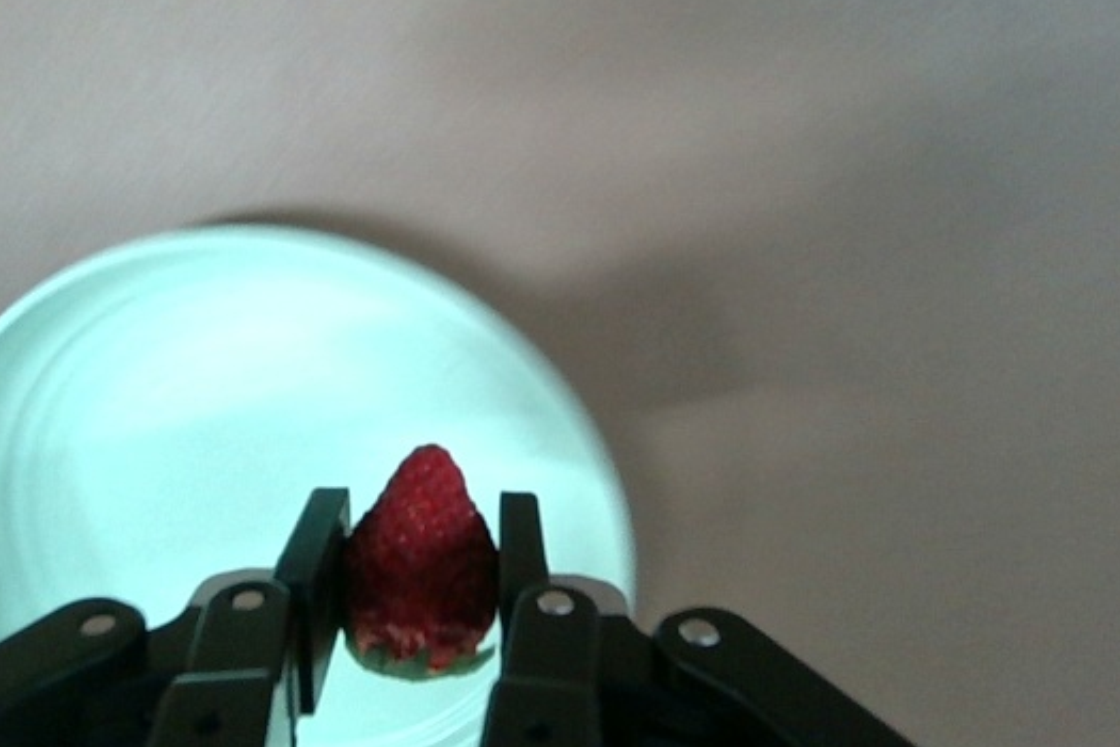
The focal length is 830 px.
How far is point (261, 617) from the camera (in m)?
0.114
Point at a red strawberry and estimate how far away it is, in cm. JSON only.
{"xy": [421, 551], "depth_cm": 14.2}
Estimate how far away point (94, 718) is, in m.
0.104
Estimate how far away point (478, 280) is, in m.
0.229
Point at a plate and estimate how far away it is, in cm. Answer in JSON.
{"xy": [129, 440], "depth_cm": 24.0}
